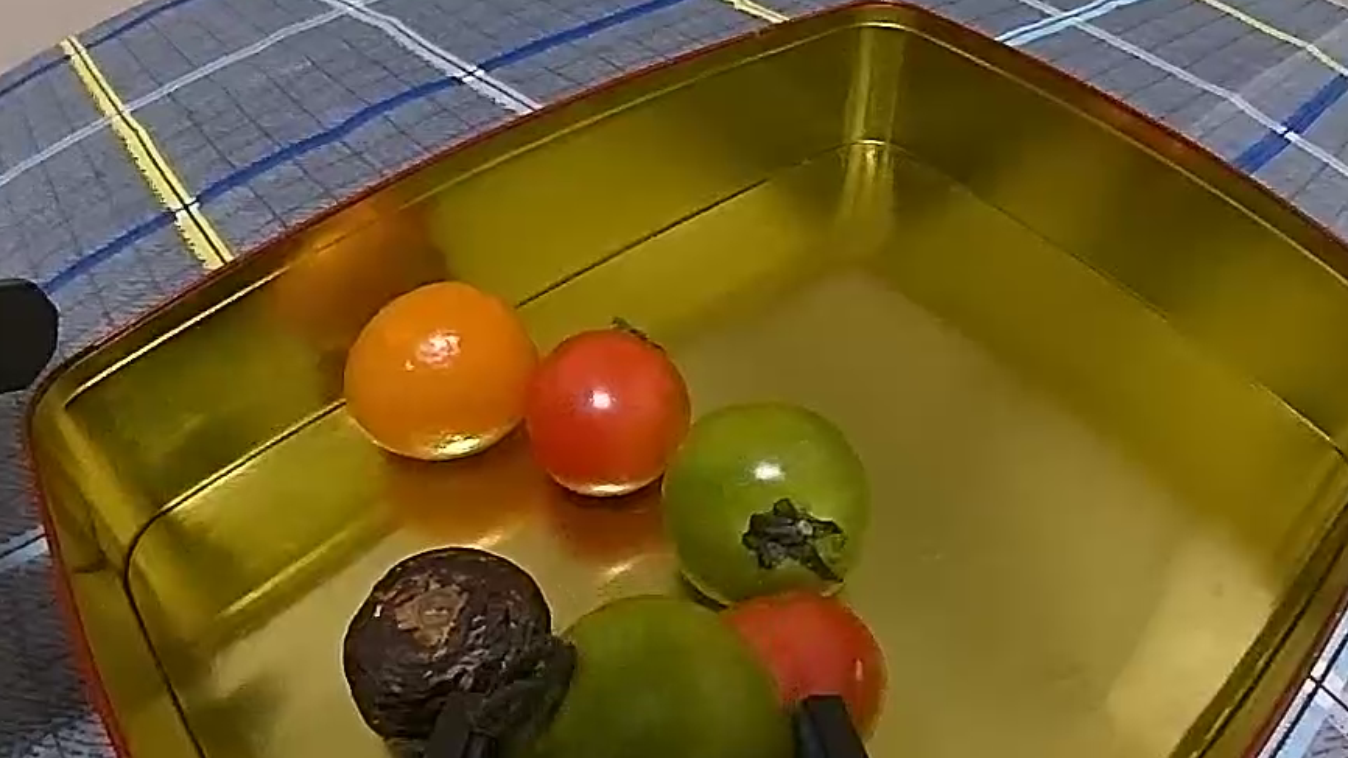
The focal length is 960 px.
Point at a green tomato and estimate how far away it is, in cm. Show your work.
Position in the image: (761, 491)
Edges: (664, 513), (868, 484)
Span in pixels = √((868 - 664)² + (513 - 484)²) = 206 px
Real span ≈ 3.4 cm
Depth = focal length · real span / span in pixels = 960 · 3.4 / 206 = 15.8 cm
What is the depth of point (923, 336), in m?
0.213
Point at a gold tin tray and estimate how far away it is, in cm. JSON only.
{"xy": [1132, 407], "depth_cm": 19.7}
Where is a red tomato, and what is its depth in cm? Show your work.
Position in the image: (606, 413)
Edges: (526, 427), (688, 397)
Span in pixels = √((688 - 526)² + (427 - 397)²) = 165 px
Real span ≈ 3.0 cm
Depth = focal length · real span / span in pixels = 960 · 3.0 / 165 = 17.5 cm
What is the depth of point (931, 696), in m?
0.158
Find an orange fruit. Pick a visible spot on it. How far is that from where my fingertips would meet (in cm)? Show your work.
Where the fingertips would meet: pixel (645, 738), depth ≈ 12.9 cm
Orange fruit: pixel (441, 364), depth ≈ 17.7 cm
Ahead = object depth - fingertip depth = 17.7 - 12.9 = 4.8 cm
Right of the fingertips ≈ -3.8 cm
Down from the fingertips ≈ -5.7 cm
Straight-line distance = √(ahead² + right² + down²) = √(4.8² + (-3.8)² + (-5.7)²) = 8.4 cm
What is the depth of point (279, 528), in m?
0.188
